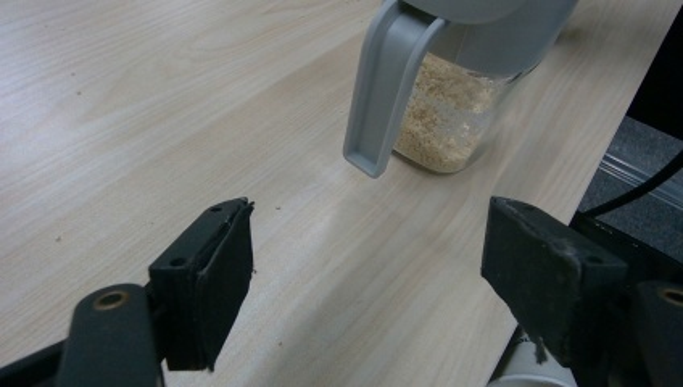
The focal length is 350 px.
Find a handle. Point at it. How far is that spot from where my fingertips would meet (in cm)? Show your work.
Where the fingertips would meet: pixel (371, 216), depth ≈ 11.4 cm
Handle: pixel (405, 29), depth ≈ 12.2 cm
Forward = object depth − fingertip depth = 12.2 − 11.4 = 0.8 cm
Right of the fingertips ≈ 1.3 cm
Down from the fingertips ≈ -6.5 cm
Distance = √(forward² + right² + down²) = √(0.8² + 1.3² + (-6.5)²) = 6.7 cm
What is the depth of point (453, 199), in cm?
18.8
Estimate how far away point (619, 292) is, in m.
0.07
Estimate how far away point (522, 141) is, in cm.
21.9
